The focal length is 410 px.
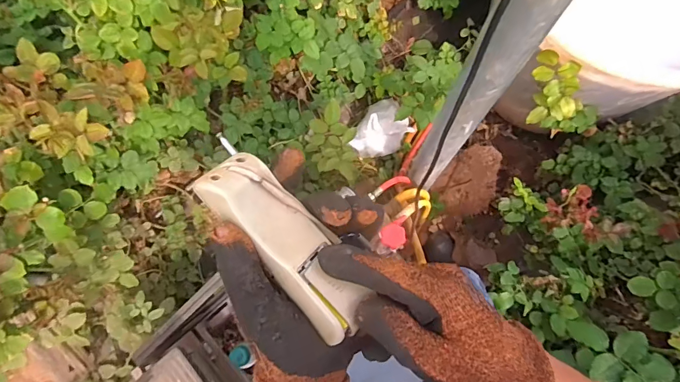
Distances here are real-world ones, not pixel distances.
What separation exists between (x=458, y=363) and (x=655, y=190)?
1278 mm

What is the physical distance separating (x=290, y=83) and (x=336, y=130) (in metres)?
0.360

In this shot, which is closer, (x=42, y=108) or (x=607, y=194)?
(x=42, y=108)

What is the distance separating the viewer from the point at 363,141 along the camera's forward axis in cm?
131.7

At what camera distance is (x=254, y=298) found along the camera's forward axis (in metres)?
0.235

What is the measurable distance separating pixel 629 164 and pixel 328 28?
0.939 m

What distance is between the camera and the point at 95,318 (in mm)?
1217

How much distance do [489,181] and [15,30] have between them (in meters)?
1.368

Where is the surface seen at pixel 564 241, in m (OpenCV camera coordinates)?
(0.534, 0.120, 0.974)

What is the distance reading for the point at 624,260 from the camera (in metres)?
1.032

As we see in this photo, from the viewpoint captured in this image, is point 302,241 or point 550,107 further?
point 550,107

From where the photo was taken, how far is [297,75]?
1266mm

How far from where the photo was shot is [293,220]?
258mm

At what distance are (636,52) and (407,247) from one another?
89.3cm

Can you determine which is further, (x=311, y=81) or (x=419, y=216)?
(x=311, y=81)

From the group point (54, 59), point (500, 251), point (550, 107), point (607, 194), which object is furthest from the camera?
point (500, 251)

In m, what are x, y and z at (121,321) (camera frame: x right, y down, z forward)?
(-0.535, 0.320, 1.001)

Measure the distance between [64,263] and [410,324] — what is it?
733 millimetres

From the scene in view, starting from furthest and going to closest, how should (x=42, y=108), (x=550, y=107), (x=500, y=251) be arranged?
(x=500, y=251) → (x=550, y=107) → (x=42, y=108)

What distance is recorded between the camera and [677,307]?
856 mm

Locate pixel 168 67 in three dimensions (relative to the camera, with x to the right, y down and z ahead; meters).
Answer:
(-0.346, -0.251, 0.826)

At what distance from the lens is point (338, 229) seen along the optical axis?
0.922ft

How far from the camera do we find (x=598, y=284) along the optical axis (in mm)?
1068
